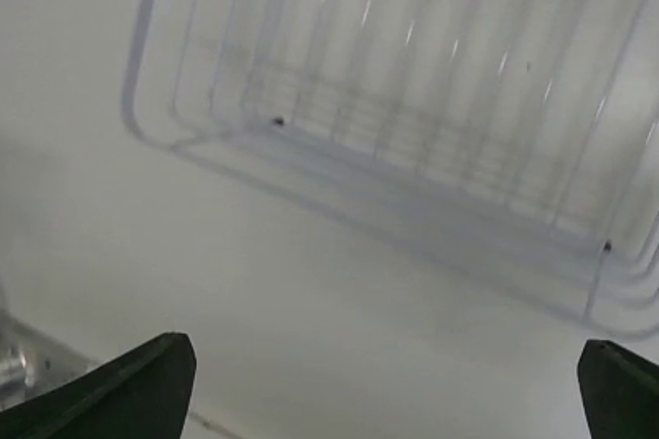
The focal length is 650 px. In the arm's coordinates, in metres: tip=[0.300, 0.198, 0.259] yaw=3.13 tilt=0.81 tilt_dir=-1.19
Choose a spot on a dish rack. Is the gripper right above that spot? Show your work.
Dish rack: pixel (493, 61)
Spot straight below the gripper: (548, 244)
Error right in the image ≈ -0.035 m
Error up in the image ≈ 0.112 m
Image right, in the arm's axes = (cos(yaw), sin(yaw)) = (cos(3.13), sin(3.13)) = (-1.000, 0.012)
Image up, in the arm's axes = (-sin(yaw), cos(yaw)) = (-0.012, -1.000)
Move = error right * image right + error up * image up = -0.035 * (-1.000, 0.012) + 0.112 * (-0.012, -1.000) = (0.034, -0.112) m
Goal = tip + move = (0.300, 0.198) + (0.034, -0.112) = (0.334, 0.086) m
Length of the move = sqrt(0.034^2 + (-0.112)^2) = 0.117 m
Lined up (within 0.02 m)? 0.117 >= 0.02, so no
